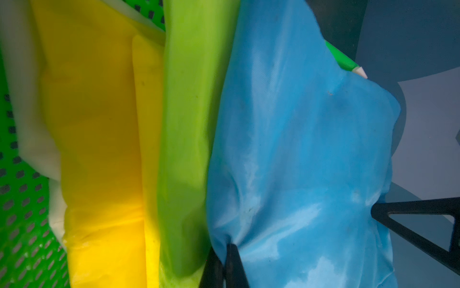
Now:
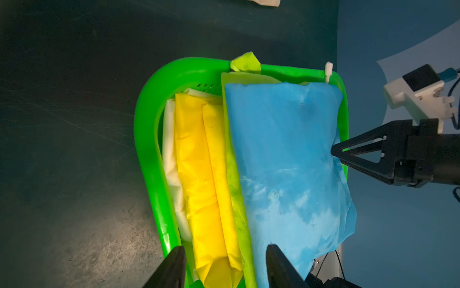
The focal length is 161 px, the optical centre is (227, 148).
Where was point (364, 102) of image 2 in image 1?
hidden
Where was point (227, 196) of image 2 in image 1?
[157, 216]
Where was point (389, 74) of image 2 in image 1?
[411, 98]
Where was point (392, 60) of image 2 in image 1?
[416, 82]
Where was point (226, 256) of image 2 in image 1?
out of view
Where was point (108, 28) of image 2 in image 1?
out of view
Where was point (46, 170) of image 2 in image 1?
out of view
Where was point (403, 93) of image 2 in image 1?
out of view
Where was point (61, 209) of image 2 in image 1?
out of view
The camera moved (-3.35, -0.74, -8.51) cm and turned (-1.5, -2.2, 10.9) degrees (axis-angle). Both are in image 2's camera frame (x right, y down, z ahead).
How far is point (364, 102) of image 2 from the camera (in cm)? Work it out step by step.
Same point in image 1: hidden, so can't triangulate
Estimated depth ≈ 47.1 cm
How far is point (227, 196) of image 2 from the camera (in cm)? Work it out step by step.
Same point in image 1: (157, 216)
Lens distortion: small
Corrected for the turn = (157, 216) rotated by (1.5, 2.2, -10.9) degrees = (178, 221)
Disparity in x = 178 - 227 = -49 px
Pixels from centre = 178 - 227 = -49 px
Depth = (focal length * move right - pixels from centre * move ahead) / disparity = (161 * (-3.35) - (-49) * (-8.51)) / (-49) = (-539.35 - 416.99) / (-49) = -956.34 / (-49) = 19.5 cm
